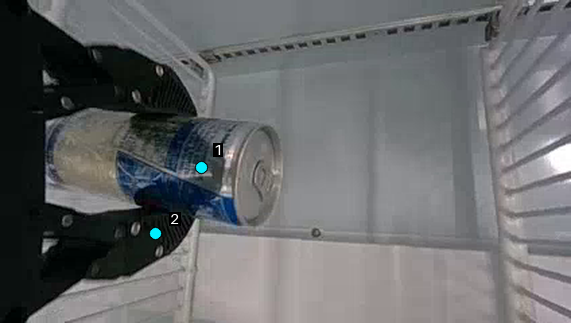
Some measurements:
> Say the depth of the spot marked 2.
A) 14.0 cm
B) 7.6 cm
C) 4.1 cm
A
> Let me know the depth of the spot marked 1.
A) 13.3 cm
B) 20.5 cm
A
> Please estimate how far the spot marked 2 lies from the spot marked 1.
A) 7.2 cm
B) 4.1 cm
B
